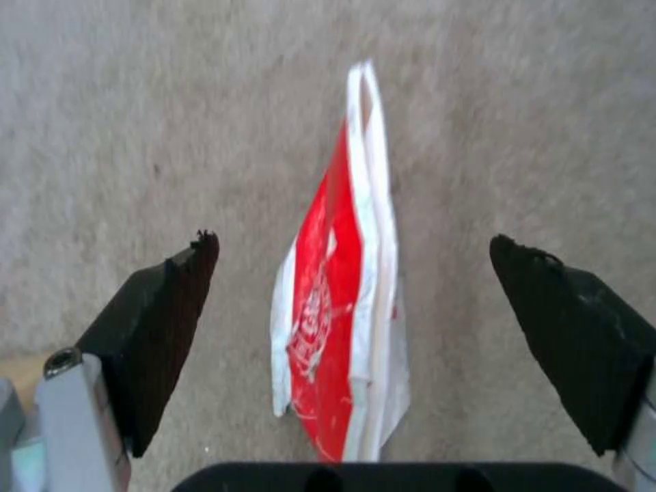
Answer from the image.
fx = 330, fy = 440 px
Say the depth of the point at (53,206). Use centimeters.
25.2 centimeters
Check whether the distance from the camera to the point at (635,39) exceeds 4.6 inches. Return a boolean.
true
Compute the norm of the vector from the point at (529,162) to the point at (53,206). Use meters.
0.346 meters
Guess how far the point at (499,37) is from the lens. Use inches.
9.4 inches
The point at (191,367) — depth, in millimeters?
217 millimeters
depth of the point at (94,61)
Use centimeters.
27.4 centimeters
